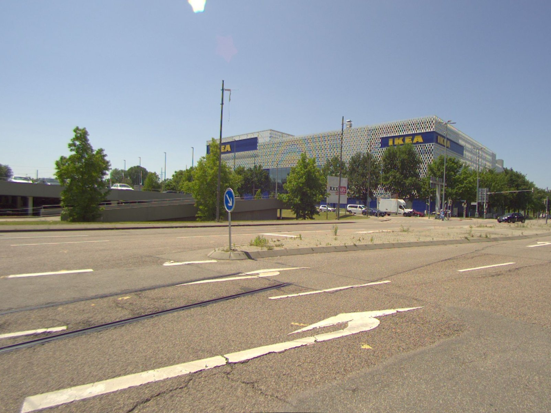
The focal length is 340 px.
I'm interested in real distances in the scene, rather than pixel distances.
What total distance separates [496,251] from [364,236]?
456cm

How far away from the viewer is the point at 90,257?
8671mm

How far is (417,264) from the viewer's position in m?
8.72

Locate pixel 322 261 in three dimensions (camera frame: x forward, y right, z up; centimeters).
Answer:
(871, 122, -137)

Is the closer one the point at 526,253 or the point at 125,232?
the point at 526,253

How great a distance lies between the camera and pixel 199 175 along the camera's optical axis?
32073mm

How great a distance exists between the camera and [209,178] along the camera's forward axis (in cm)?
3220

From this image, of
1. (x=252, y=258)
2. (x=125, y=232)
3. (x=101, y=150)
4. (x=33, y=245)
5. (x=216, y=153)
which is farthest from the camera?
(x=216, y=153)

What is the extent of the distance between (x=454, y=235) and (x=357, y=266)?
9573mm

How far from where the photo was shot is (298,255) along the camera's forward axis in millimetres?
9604

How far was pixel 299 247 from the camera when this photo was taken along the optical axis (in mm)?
10713

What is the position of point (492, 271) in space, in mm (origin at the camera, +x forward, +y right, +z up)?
(7897, 5205, -1498)

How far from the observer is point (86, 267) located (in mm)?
7404

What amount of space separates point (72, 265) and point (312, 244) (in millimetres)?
6681

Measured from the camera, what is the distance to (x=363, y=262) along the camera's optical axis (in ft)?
28.7

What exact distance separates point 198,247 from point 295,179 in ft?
102

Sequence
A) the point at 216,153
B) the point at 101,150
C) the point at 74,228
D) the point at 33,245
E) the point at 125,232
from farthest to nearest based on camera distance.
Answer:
the point at 216,153
the point at 101,150
the point at 74,228
the point at 125,232
the point at 33,245

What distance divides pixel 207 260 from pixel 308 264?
8.37ft

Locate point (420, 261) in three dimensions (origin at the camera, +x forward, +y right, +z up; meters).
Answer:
(9.08, 3.95, -1.44)

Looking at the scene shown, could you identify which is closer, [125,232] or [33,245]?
[33,245]

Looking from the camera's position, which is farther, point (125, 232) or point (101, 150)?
point (101, 150)

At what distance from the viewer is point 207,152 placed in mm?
32928

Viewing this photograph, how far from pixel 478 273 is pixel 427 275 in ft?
4.45
